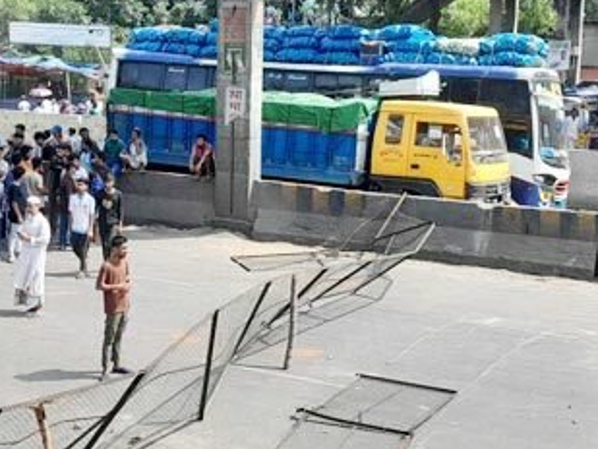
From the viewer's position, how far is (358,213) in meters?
18.4

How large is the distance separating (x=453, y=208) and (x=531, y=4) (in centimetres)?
3037

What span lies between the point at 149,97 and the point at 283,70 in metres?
2.74

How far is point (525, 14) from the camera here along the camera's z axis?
151ft

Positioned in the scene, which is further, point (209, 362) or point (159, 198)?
point (159, 198)

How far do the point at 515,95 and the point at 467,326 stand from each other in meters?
8.41

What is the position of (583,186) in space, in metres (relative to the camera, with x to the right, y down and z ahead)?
(5.79, -0.77, 23.57)

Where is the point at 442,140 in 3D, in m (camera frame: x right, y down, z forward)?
(2.36, -1.39, 18.98)

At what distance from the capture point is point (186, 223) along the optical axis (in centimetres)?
2047

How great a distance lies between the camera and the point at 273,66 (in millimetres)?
23229

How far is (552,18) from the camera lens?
4614 centimetres

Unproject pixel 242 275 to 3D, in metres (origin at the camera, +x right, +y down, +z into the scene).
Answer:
(-0.80, 0.73, 16.45)

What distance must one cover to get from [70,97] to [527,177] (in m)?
24.4

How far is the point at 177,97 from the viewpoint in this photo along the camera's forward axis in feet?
73.7

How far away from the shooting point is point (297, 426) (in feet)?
32.6

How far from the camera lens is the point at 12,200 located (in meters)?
16.6

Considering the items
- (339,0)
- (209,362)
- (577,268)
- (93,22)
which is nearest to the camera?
(209,362)

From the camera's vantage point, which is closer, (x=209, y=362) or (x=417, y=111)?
(x=209, y=362)

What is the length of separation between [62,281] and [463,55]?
1010 centimetres

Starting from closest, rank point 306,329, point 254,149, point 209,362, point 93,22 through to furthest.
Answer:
point 209,362 < point 306,329 < point 254,149 < point 93,22

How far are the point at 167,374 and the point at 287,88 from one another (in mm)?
13549

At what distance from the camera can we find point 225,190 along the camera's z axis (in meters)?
20.0

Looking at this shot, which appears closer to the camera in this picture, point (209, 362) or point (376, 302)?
point (209, 362)
